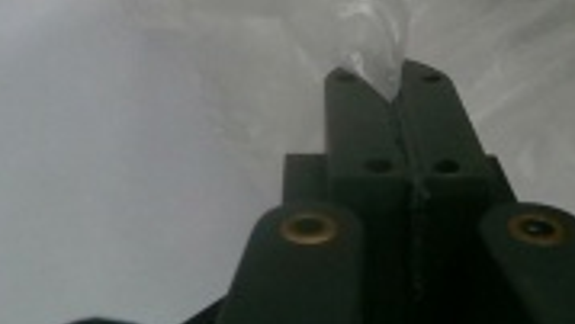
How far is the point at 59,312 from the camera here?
0.201 m

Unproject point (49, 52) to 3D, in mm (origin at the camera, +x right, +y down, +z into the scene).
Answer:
(-75, -35, 222)

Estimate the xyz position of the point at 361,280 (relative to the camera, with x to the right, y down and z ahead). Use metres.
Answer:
(0.007, 0.011, 0.067)

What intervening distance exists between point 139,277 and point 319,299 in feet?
0.505

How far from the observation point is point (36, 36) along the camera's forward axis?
222 mm

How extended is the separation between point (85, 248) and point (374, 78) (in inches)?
4.82

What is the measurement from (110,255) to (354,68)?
0.116 m

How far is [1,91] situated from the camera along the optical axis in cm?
21.4

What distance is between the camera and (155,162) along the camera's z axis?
0.222 metres

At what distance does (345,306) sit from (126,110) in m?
0.173

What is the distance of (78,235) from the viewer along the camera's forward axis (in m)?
0.208

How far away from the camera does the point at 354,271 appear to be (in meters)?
0.068

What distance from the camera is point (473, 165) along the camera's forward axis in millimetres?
83

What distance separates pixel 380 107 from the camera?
103 mm

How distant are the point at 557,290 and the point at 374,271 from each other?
0.024 m

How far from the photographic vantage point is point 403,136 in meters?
0.094

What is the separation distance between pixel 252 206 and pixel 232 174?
12 millimetres

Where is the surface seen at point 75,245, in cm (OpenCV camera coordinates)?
(-6.1, 2.3, 20.7)
